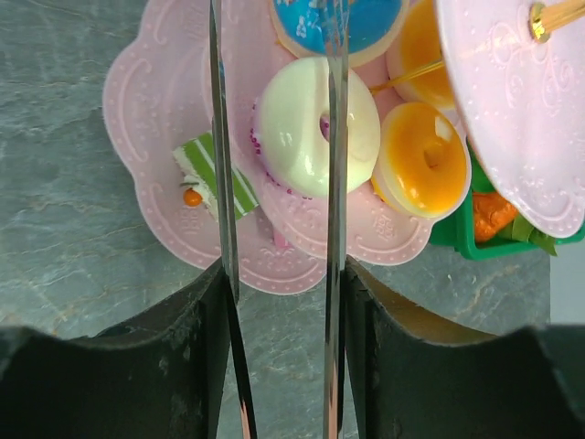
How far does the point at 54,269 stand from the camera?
9.01 inches

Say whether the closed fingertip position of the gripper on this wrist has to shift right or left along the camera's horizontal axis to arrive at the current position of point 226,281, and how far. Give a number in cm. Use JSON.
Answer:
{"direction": "left", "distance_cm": 2.0}

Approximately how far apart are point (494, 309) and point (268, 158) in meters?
0.43

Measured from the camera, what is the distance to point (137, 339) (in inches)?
2.71

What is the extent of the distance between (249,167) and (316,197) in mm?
37

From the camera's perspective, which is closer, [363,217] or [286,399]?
[363,217]

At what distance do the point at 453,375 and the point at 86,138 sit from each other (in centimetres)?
26.1

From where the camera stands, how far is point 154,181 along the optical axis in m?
0.25

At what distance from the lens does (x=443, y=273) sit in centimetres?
41.3

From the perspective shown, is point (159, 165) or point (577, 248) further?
point (577, 248)

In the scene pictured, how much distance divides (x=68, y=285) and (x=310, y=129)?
0.19 m

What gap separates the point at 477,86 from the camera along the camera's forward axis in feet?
0.35

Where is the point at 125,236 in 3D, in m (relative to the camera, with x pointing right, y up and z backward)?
(-0.116, -0.011, -0.250)

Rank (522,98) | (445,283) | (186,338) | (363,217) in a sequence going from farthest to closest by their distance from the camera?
(445,283) > (363,217) > (522,98) > (186,338)

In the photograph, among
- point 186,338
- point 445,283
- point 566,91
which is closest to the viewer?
point 186,338

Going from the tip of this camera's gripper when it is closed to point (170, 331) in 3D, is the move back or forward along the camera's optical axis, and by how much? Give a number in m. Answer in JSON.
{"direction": "back", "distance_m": 0.074}

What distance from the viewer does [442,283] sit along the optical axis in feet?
1.35

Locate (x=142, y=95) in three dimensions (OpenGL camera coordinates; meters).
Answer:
(-0.103, 0.086, -0.246)

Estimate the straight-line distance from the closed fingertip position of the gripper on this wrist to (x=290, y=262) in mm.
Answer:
153

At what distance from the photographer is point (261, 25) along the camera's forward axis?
12.5 centimetres

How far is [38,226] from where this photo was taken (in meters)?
0.23

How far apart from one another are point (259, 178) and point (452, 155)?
125 mm

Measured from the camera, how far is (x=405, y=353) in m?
0.07

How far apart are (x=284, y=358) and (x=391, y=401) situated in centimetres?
24.9

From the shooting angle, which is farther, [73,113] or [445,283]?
[445,283]

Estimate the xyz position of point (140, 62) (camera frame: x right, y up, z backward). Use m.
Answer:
(-0.103, 0.108, -0.244)

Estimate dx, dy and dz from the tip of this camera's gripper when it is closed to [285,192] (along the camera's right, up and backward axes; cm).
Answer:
(-0.1, 3.2, -3.0)
